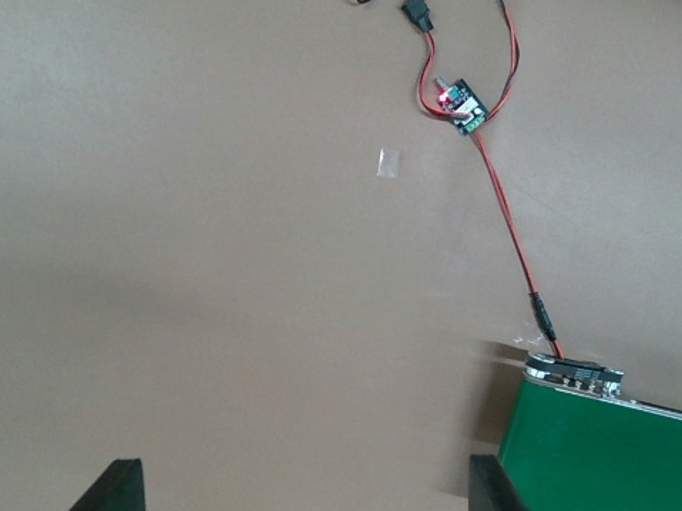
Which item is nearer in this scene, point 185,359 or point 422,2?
point 422,2

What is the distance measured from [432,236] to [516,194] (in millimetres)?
103

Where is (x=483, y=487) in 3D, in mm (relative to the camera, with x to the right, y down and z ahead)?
(34, 56, 131)

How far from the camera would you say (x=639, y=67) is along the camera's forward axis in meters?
0.590

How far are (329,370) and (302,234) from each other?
155 millimetres

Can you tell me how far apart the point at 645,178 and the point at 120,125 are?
56.7cm

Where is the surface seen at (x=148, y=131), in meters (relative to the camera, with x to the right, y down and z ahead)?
(-0.197, -0.127, 0.567)

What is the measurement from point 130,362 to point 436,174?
0.388 metres

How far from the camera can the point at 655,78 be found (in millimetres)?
593

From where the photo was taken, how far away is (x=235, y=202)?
58.2 centimetres

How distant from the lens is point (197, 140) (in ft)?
1.875

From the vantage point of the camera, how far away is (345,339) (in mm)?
610

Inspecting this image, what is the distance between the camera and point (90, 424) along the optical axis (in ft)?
1.980

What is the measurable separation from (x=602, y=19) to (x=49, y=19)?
22.38 inches

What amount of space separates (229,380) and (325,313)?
0.423 ft

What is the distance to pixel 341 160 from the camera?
584mm

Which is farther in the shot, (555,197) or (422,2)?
(555,197)

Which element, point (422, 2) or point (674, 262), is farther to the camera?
point (674, 262)

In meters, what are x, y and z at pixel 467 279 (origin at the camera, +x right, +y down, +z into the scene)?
(0.140, 0.027, 0.610)

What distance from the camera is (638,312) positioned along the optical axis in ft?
2.059

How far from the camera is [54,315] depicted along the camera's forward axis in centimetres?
58.5
